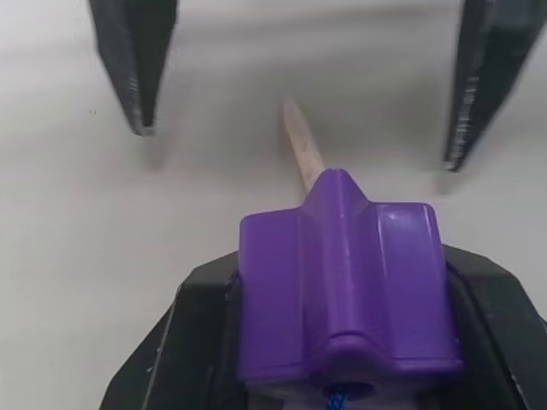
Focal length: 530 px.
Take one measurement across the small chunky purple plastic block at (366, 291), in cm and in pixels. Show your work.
True span ≈ 3.0 cm
Edge pixels: (241, 296), (446, 289)
Span in the image = √((446 − 241)² + (296 − 289)²) = 205 px
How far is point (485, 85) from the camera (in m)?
0.09
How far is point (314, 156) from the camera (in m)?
0.12
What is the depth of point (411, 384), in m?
0.07
